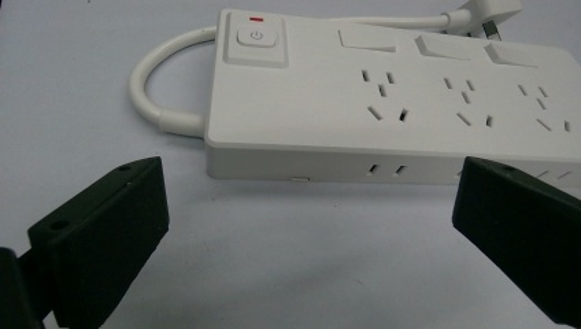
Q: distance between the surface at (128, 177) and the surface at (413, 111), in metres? 0.117 metres
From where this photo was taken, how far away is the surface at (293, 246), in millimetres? 119 millimetres
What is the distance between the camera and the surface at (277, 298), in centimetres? 10.8 centimetres
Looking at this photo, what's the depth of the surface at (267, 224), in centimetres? 12.2 centimetres
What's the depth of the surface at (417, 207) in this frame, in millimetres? 138 millimetres
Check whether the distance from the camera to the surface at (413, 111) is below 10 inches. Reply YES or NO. YES
